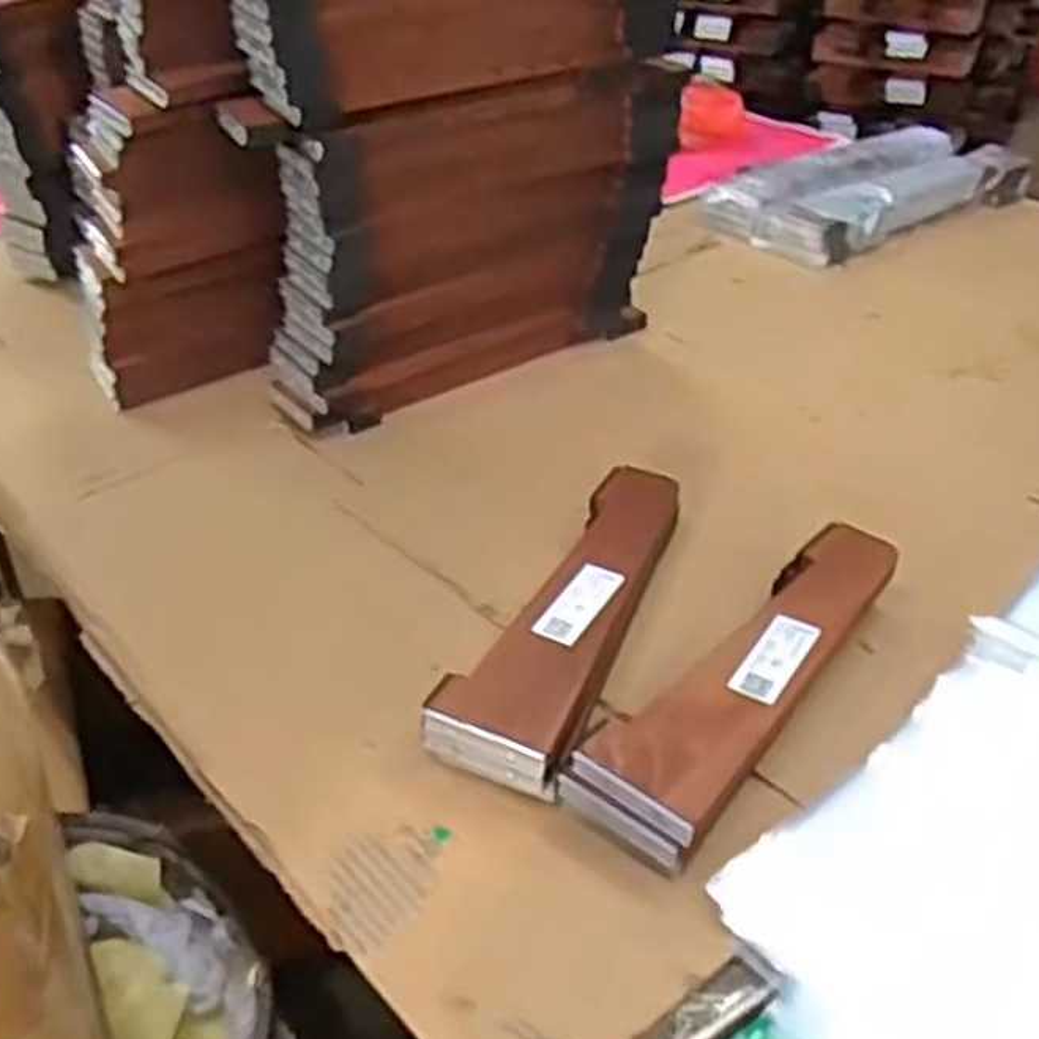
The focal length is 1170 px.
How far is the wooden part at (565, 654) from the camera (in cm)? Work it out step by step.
Edges: (630, 465), (487, 781)
True size ≈ 23.3 cm
Size in the image = √((630 - 487)² + (781 - 465)²) = 347 px
Distance = focal length · true size / size in the image = 1170 · 23.3 / 347 = 78.6 cm
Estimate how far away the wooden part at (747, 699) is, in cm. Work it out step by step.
Edges: (843, 523), (615, 840)
True size ≈ 24.5 cm
Size in the image = √((843 - 615)² + (840 - 523)²) = 390 px
Distance = focal length · true size / size in the image = 1170 · 24.5 / 390 = 73.5 cm
